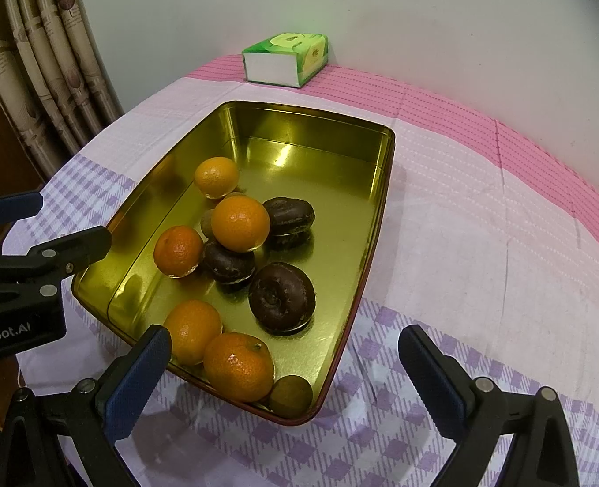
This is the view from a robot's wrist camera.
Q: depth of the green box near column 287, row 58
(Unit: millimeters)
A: The depth of the green box near column 287, row 58 is 319 mm.
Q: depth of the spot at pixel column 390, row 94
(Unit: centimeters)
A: The camera is separated from the spot at pixel column 390, row 94 by 35.0 cm.
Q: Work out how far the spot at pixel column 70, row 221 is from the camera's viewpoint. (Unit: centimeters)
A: From the lens, the spot at pixel column 70, row 221 is about 22.4 cm away.
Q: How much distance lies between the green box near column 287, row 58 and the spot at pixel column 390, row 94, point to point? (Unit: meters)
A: The green box near column 287, row 58 and the spot at pixel column 390, row 94 sit about 0.160 m from each other.
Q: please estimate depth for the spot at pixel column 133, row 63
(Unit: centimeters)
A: Along the camera's viewing axis, the spot at pixel column 133, row 63 is 60.1 cm out.
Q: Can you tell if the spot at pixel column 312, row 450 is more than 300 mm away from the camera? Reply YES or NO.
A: NO
